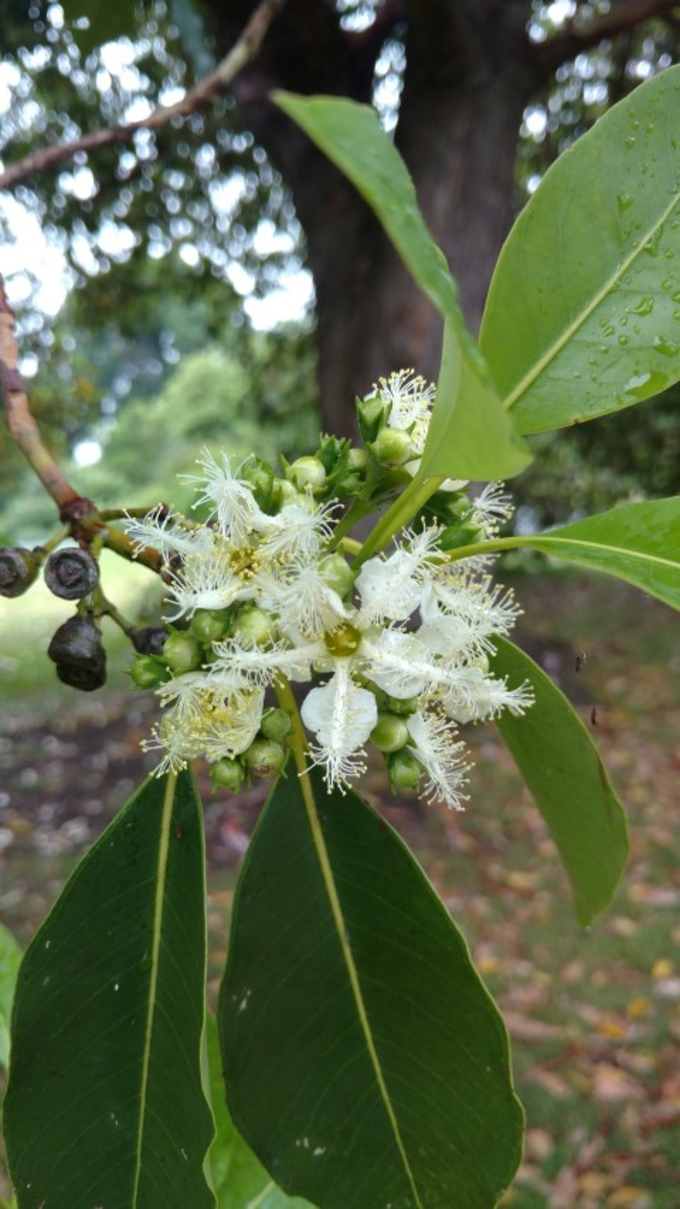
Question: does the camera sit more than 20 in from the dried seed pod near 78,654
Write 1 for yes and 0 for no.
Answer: 0

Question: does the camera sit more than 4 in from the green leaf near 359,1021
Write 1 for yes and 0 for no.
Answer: 1

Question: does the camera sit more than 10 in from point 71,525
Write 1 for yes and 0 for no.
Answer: 0

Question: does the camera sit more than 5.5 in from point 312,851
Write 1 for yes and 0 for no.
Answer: 1

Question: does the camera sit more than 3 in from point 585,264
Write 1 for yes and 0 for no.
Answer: 1

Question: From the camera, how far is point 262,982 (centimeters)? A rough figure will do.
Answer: 23 cm.

